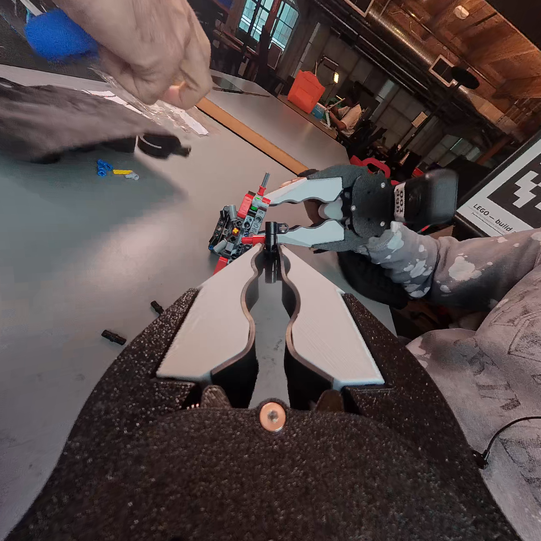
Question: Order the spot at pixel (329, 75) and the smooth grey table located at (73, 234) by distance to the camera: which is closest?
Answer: smooth grey table located at (73, 234)

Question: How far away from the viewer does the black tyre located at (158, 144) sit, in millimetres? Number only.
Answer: 366

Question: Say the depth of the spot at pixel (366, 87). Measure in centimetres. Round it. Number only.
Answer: 495

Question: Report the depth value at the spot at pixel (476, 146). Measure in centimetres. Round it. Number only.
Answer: 477

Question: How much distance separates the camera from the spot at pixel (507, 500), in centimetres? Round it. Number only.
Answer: 18

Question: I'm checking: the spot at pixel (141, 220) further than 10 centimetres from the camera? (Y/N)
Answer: Y

